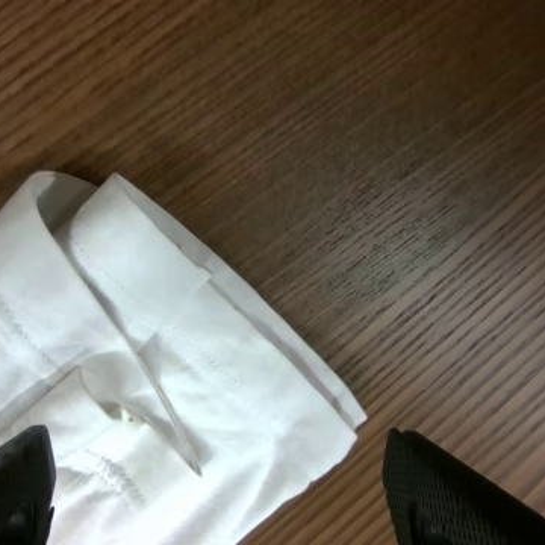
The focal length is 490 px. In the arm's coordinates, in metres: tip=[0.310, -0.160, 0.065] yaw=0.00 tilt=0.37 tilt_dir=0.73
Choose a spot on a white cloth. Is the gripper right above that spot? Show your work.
White cloth: at (91, 332)
Spot straight below the gripper: (169, 336)
Error right in the picture ≈ -0.025 m
Error up in the picture ≈ 0.004 m
Picture right, in the arm's axes = (cos(yaw), sin(yaw)) = (cos(0.00), sin(0.00)) = (1.000, 0.000)
Picture up, in the arm's axes = (-sin(yaw), cos(yaw)) = (0.000, 1.000)
Move = error right × picture right + error up × picture up = -0.025 × (1.000, 0.000) + 0.004 × (0.000, 1.000) = (-0.025, 0.004) m
Goal = tip + move = (0.310, -0.160) + (-0.025, 0.004) = (0.285, -0.156) m
Distance to move = √((-0.025)² + 0.004²) = 0.025 m
Lined up (within 0.02 m)? 0.025 ≥ 0.02, so no
